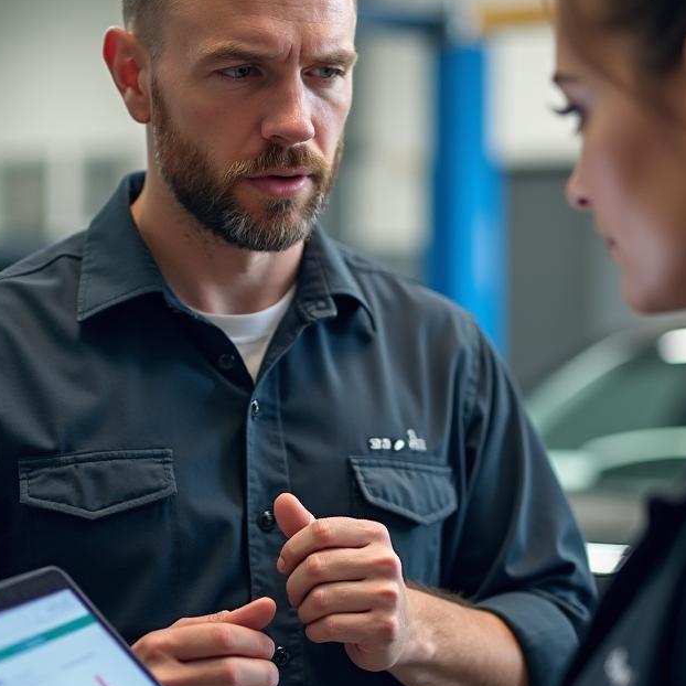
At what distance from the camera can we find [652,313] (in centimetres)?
110

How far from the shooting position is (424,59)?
9.70 meters

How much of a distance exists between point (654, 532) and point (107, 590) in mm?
761

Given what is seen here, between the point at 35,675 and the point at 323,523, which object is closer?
the point at 35,675

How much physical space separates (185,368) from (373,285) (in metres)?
0.30

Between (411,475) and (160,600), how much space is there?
33 centimetres

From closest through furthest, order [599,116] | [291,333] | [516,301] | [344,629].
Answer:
[599,116] < [344,629] < [291,333] < [516,301]

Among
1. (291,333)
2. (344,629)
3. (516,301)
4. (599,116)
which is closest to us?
(599,116)

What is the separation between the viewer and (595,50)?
1021mm

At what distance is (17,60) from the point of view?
41.5 ft

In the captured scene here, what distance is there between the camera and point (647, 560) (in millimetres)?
1001

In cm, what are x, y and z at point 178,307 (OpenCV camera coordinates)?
(-19, -4, 167)

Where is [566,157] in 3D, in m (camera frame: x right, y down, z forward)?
(1.36, -1.13, 8.87)

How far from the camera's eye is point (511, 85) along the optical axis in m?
9.13

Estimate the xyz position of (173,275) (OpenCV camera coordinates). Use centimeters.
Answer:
(-20, -8, 174)

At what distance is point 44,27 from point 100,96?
35.5 inches

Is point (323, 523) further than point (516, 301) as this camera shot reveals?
No

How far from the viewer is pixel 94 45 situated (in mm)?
11870

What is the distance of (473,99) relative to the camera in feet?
16.6

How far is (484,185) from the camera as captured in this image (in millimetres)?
5124

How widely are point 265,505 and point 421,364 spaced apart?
0.95 feet

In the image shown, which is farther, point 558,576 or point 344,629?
point 558,576

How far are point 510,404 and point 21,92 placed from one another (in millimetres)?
11380
